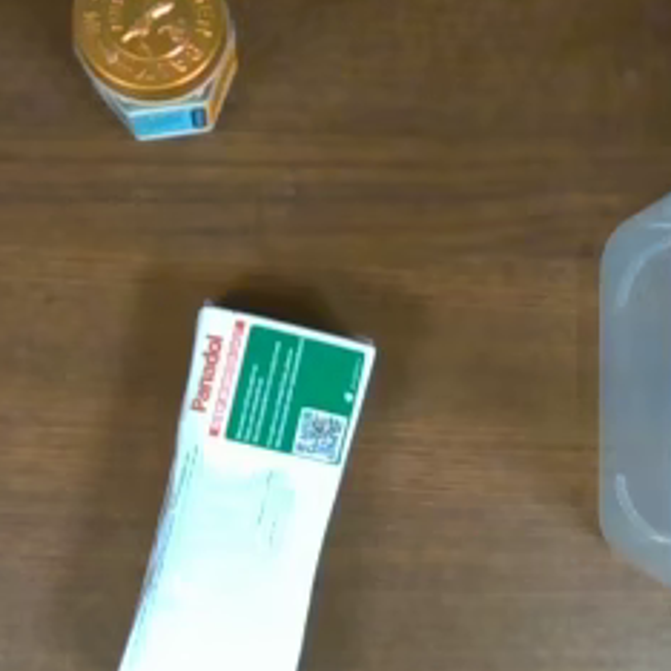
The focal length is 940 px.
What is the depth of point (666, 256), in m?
0.281
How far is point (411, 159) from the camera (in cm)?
29.7
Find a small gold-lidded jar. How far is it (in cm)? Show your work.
Pixel: (150, 38)
Edges: (73, 41), (233, 41)
Span in the image = 233 − 73 = 160 px
Real span ≈ 4.1 cm
Distance from the camera = focal length × real span / span in the image = 940 × 4.1 / 160 = 24.1 cm
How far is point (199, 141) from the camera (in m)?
0.291
